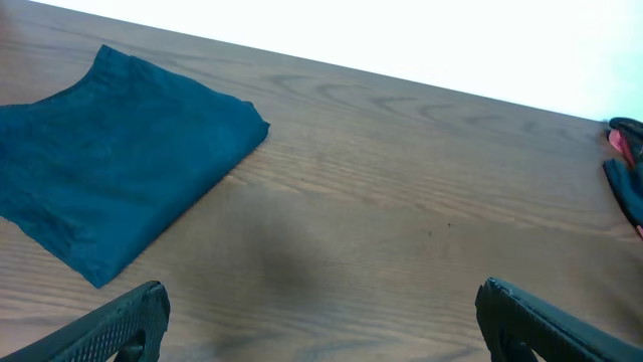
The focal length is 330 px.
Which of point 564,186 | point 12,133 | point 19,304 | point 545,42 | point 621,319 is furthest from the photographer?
point 545,42

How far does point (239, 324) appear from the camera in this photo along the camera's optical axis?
32.6 cm

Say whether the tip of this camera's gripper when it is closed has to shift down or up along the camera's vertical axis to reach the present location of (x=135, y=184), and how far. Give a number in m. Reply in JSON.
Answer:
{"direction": "up", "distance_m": 0.031}

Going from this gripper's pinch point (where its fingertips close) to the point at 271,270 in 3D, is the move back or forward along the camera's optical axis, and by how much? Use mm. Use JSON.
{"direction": "forward", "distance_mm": 274}

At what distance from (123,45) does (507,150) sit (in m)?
0.733

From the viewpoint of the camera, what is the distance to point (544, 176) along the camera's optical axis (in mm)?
588

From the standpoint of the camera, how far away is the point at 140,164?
379 mm

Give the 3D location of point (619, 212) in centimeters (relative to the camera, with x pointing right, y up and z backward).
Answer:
(52.0, -5.4, -56.8)

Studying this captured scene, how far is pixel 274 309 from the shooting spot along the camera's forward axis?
1.125 feet

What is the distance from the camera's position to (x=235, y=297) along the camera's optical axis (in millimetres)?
342

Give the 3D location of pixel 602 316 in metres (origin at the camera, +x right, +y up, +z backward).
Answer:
(0.364, -0.176, -0.423)

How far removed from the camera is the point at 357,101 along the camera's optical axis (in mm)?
614

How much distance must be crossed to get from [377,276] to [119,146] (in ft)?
1.150

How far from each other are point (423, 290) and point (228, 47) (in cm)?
55.6

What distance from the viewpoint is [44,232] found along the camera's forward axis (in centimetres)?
33.3

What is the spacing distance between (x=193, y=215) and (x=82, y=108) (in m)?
0.219

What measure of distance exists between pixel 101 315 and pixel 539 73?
0.832 meters

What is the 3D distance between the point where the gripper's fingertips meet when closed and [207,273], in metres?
0.293

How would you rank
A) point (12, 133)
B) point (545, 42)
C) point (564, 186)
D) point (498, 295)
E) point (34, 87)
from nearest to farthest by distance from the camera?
point (498, 295) → point (12, 133) → point (34, 87) → point (564, 186) → point (545, 42)

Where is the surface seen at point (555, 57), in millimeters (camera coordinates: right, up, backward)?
(468, 252, -654)

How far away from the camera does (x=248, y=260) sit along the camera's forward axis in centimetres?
37.1

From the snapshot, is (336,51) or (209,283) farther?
(336,51)

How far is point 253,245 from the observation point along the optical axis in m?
0.384

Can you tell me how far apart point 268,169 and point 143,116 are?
0.591ft

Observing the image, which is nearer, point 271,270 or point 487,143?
point 271,270

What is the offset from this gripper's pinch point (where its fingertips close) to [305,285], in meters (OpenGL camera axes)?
(-0.020, -0.082, -0.272)

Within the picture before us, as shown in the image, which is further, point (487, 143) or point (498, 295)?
point (487, 143)
